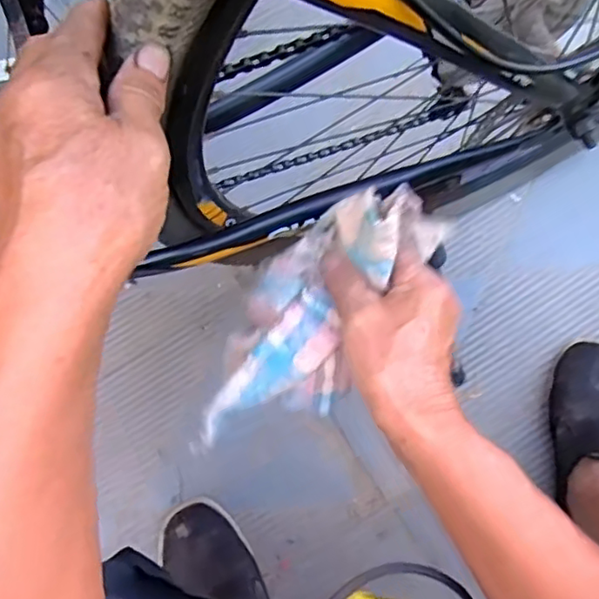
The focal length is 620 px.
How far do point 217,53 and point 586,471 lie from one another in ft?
1.724

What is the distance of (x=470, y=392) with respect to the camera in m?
0.687

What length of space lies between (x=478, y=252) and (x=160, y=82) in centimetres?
53.4

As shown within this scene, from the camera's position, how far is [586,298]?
2.462 ft

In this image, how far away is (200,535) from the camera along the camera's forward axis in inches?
24.74

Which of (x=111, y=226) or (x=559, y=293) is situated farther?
(x=559, y=293)

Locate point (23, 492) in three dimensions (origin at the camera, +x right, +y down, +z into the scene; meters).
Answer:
(-0.086, 0.060, 0.192)

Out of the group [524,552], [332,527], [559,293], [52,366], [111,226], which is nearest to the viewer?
[52,366]

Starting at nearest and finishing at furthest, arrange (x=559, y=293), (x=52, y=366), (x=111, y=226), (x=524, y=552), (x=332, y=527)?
(x=52, y=366), (x=111, y=226), (x=524, y=552), (x=332, y=527), (x=559, y=293)

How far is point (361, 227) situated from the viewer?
35.2cm

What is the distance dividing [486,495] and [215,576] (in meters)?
0.381

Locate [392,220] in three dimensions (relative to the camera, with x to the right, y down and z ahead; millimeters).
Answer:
(52, -44, 342)

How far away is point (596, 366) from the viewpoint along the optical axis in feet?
2.161

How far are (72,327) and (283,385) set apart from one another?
0.643 feet

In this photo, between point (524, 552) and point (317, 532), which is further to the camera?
point (317, 532)

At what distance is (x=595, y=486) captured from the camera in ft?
1.921

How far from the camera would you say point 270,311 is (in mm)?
390

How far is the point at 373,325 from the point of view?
0.358 meters

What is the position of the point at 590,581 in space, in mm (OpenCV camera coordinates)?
(142, 137, 299)

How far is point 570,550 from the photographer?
0.306 meters

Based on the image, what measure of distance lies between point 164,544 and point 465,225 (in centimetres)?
48.8

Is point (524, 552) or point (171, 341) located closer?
point (524, 552)

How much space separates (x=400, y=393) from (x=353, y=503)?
36.3 centimetres
